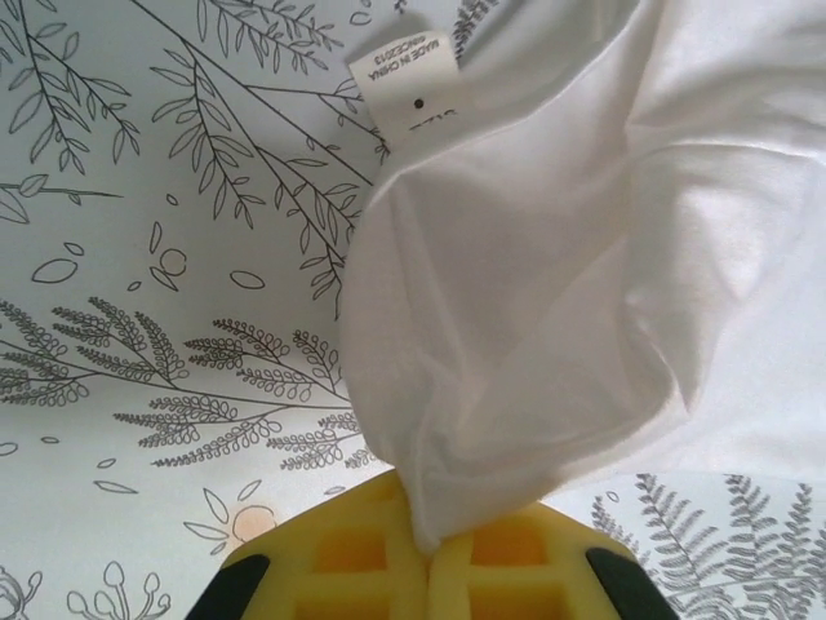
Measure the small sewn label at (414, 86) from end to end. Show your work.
Physical size ≈ 2.3 cm
Opposite edges: (392, 41), (434, 125)
Apparent size = √((434 − 392)² + (125 − 41)²) = 94 px
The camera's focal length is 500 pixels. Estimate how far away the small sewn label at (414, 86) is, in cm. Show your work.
Distance from the camera = focal length × physical size ÷ apparent size = 500 × 2.3 ÷ 94 = 12.2 cm
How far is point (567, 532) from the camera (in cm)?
6.7
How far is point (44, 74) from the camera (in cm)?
10.3
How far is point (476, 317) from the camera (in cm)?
13.2
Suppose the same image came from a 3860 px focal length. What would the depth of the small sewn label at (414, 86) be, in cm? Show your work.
Distance from the camera = focal length × physical size ÷ apparent size = 3860 × 2.3 ÷ 94 = 94.4 cm
